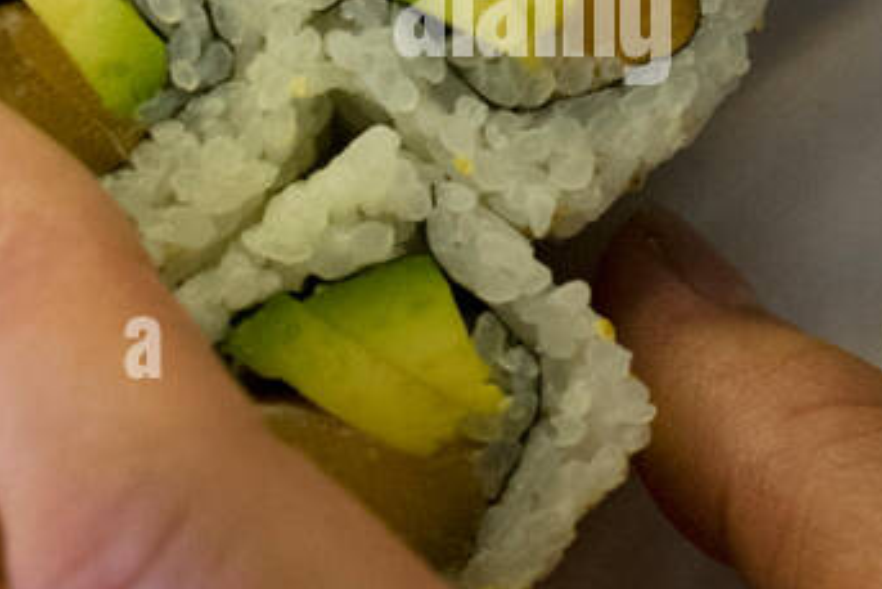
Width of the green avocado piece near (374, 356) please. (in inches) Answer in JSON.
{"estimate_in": 0.6}
